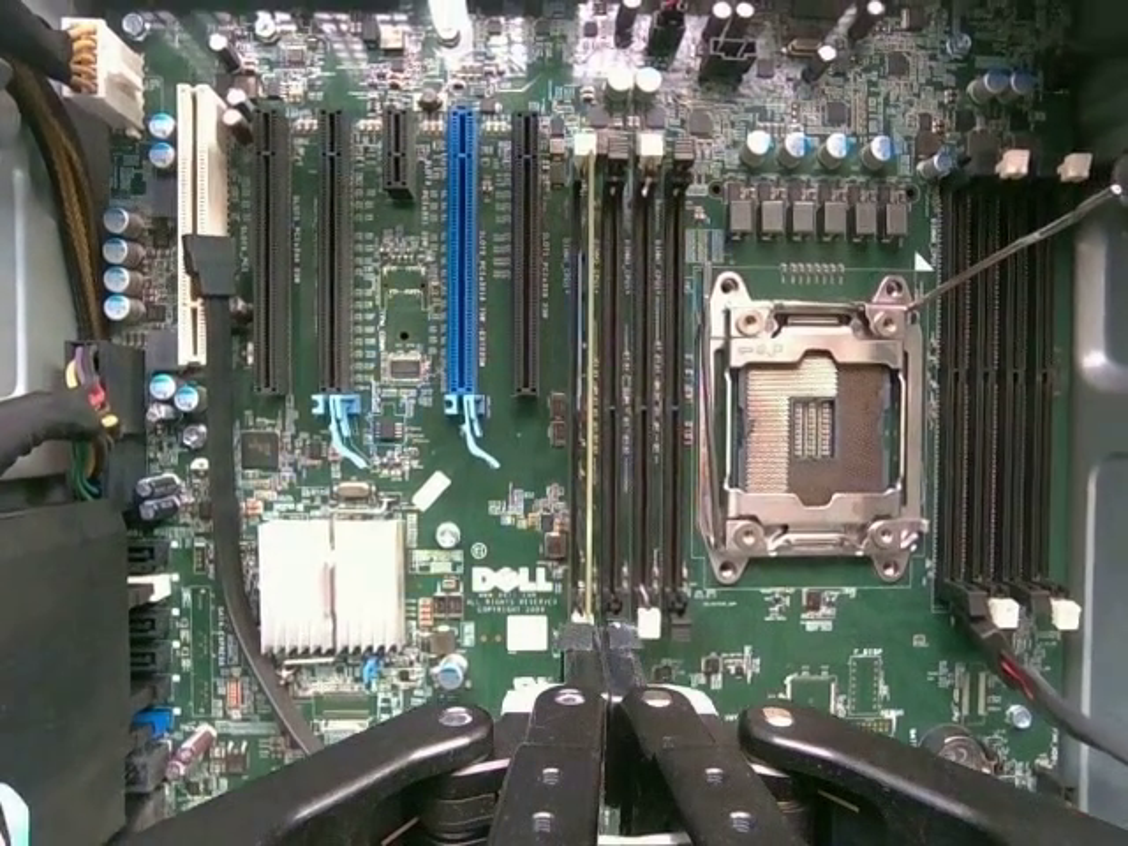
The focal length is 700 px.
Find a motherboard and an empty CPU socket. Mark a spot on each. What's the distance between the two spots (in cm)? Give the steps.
Motherboard: pixel (423, 318), depth ~ 22.7 cm
Empty CPU socket: pixel (809, 434), depth ~ 23.1 cm
Offset across the image ~ 13.3 cm
Depth offset = 23.1 - 22.7 = 0.4 cm
Distance = sqrt(offset across the image**2 + depth offset**2) = sqrt(13.3**2 + 0.4**2) = 13.3 cm
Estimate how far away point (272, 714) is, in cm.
22.9
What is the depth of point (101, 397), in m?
0.182
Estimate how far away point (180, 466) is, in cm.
22.6
